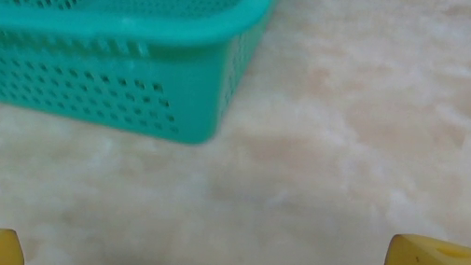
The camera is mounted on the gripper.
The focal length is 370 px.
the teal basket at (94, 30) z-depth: 14.9 centimetres
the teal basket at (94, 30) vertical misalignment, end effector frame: 3.8 centimetres up
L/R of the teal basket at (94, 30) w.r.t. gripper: Left
